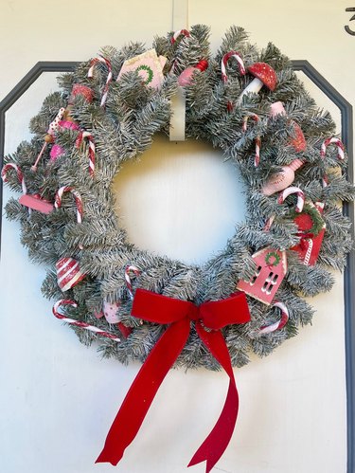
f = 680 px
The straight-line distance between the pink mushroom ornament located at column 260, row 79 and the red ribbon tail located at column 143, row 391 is 55.4 cm.
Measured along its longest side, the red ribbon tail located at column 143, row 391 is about 26.3 cm.
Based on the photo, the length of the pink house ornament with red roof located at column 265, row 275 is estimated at 8.9 cm.
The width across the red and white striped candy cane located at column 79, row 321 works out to 3.7 cm.
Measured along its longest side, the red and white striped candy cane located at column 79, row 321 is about 12.7 cm.
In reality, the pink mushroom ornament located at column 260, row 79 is 5.7 cm wide.
